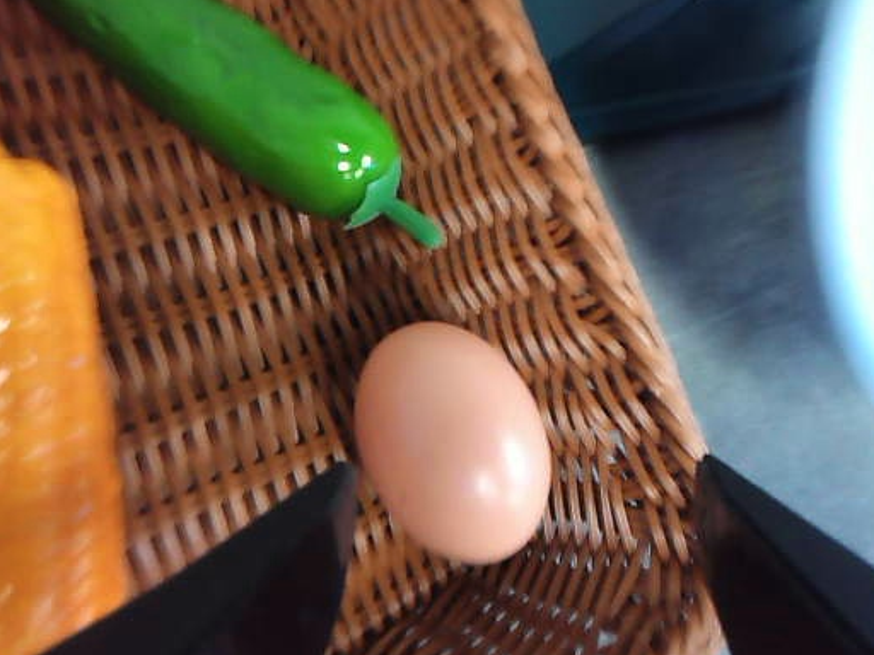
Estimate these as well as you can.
Operator: Which is closest to the camera between the green cucumber located at <192, 48> and the orange toy located at <29, 432>?
Robot: the orange toy
Operator: Can I get the width of the pinkish-brown egg located at <451, 442>? (in m)
Robot: 0.042 meters
Operator: Estimate the true distance between the orange toy located at <29, 432> and the pinkish-brown egg located at <451, 442>. (in m)
Robot: 0.081 meters
Operator: Tell me the actual length of the pinkish-brown egg located at <451, 442>. (in m)
Robot: 0.060 meters
Operator: I need the actual distance from the brown wicker basket located at <552, 210> to the green cucumber located at <192, 48>, not the on-screen one. (in m)
Robot: 0.091 meters
